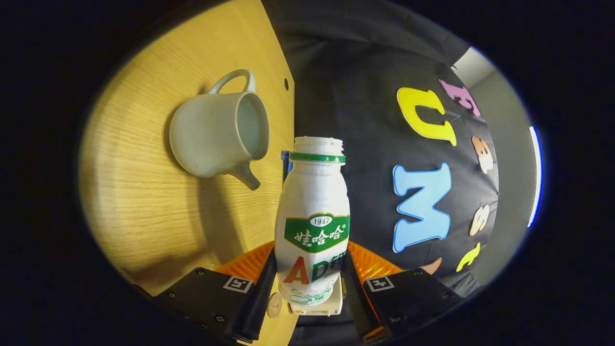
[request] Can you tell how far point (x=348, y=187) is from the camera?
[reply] 46 centimetres.
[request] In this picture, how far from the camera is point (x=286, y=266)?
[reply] 9 centimetres.
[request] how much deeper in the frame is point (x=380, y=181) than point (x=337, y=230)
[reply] 35 centimetres.
